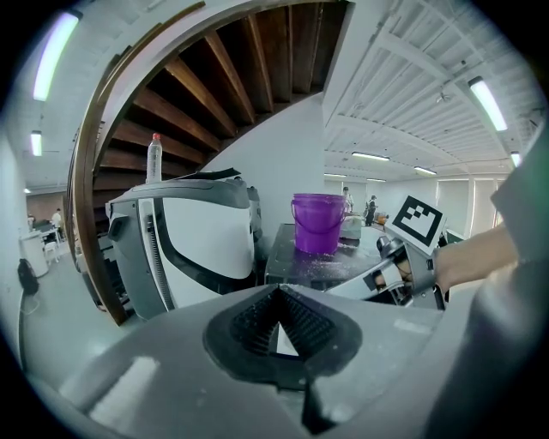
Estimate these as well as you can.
Query: Please tell me whether the surface at x=237, y=226 or the surface at x=365, y=116 is farther from the camera.
Result: the surface at x=365, y=116
Query: Need to know the nearer one: the surface at x=187, y=219 or the surface at x=354, y=126.
Result: the surface at x=187, y=219
Query: Can you estimate how far the surface at x=232, y=124 is from the surface at x=377, y=169, in metres?
Result: about 4.48 m
Query: What's farther from the viewpoint: the surface at x=377, y=169 or the surface at x=232, y=124?
Result: the surface at x=377, y=169
